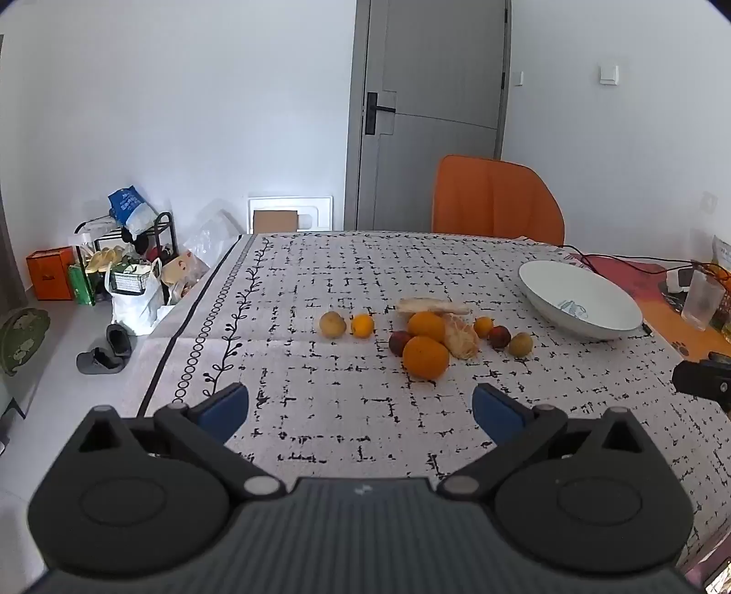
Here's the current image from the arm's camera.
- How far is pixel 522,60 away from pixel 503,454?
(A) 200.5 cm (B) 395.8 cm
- A
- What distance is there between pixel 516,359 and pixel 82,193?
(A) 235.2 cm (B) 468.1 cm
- A
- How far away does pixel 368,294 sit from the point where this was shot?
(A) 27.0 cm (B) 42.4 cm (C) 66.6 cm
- B
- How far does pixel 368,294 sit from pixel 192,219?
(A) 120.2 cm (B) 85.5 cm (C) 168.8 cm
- C
